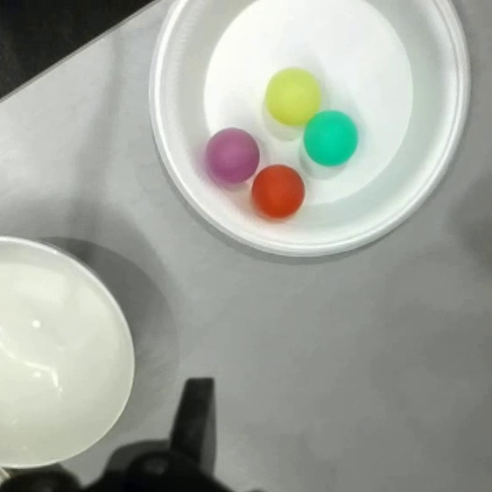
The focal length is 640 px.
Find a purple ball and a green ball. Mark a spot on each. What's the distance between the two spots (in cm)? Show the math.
Purple ball: at (232, 156), depth ≈ 44.6 cm
Green ball: at (332, 138), depth ≈ 44.8 cm
Gap in the image plane ≈ 7.1 cm
Depth gap = 44.8 − 44.6 = 0.2 cm
Distance = √(gap in the image plane² + depth gap²) = √(7.1² + 0.2²) = 7.1 cm
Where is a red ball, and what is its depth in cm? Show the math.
Location: (277, 192)
Edge pixels: (251, 196), (305, 188)
Apparent span = √((305 − 251)² + (196 − 188)²) = 55 px
True span ≈ 3.9 cm
Depth = focal length × true span ÷ apparent span = 640 × 3.9 ÷ 55 = 45.4 cm
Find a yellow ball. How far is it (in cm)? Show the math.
Location: (293, 97)
Edge pixels: (292, 67), (292, 126)
Apparent span = 126 − 67 = 59 px
True span ≈ 3.9 cm
Depth = focal length × true span ÷ apparent span = 640 × 3.9 ÷ 59 = 42.3 cm
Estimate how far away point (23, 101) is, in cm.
46.5
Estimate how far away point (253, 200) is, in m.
0.48
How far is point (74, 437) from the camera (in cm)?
48.4
